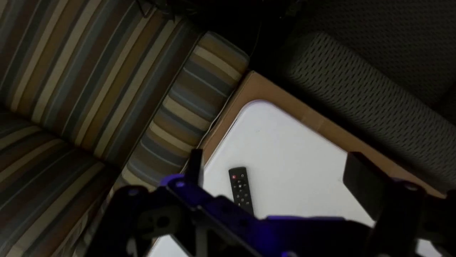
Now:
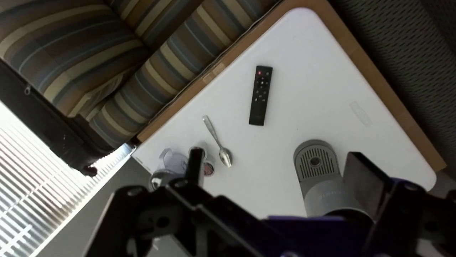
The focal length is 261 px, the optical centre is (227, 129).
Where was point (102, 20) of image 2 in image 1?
[53, 160]
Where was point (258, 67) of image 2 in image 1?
[230, 171]
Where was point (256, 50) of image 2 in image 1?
[222, 155]
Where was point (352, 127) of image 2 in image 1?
[348, 200]
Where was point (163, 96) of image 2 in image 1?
hidden
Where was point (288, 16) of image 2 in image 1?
[245, 113]
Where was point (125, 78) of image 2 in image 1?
[91, 215]
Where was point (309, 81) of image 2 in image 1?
[287, 168]
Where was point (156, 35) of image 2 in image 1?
[116, 151]
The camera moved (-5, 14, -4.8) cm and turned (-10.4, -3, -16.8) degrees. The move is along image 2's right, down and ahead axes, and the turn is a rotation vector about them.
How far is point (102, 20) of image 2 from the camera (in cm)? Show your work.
In image 1: (53, 160)
Lens distortion: small
Corrected for the turn = (53, 160) rotated by (10.4, 3, 16.8) degrees = (75, 64)
Parallax in y = 64 - 20 = 44 px
Pixels from centre = 64 - 129 = -65 px
Depth = (focal length · move down - pixels from centre · move ahead) / parallax = (261 · 14 - (-65) · (-4.8)) / 44 = (3654 - 312) / 44 = 3342 / 44 = 76.0 cm
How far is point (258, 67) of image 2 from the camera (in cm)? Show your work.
In image 1: (230, 171)
Lens distortion: small
Corrected for the turn = (230, 171) rotated by (10.4, 3, 16.8) degrees = (238, 125)
Parallax in y = 125 - 67 = 58 px
Pixels from centre = 125 - 129 = -4 px
Depth = (focal length · move down - pixels from centre · move ahead) / parallax = (261 · 14 - (-4) · (-4.8)) / 58 = (3654 - 19.2) / 58 = 3634.8 / 58 = 62.7 cm
